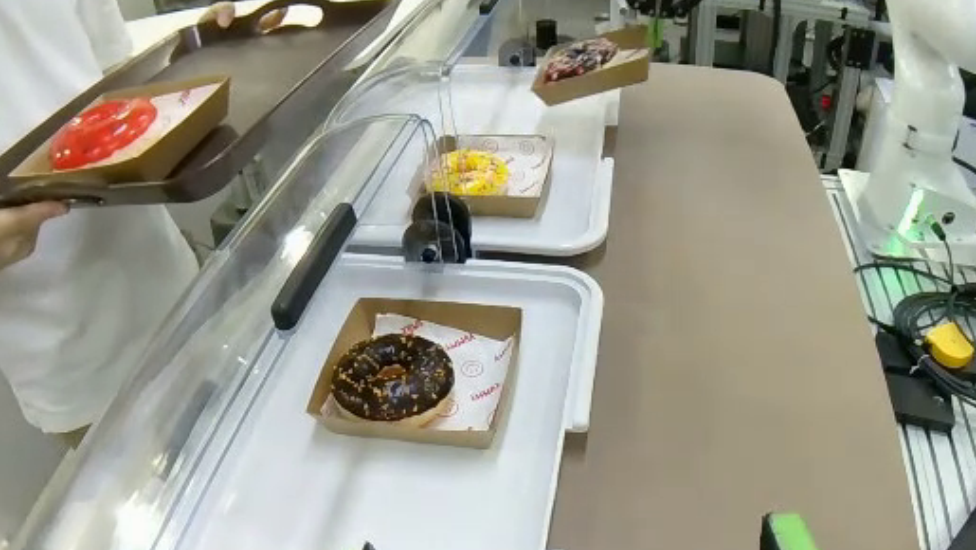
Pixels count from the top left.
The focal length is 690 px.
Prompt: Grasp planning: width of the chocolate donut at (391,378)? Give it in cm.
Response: 9.1 cm

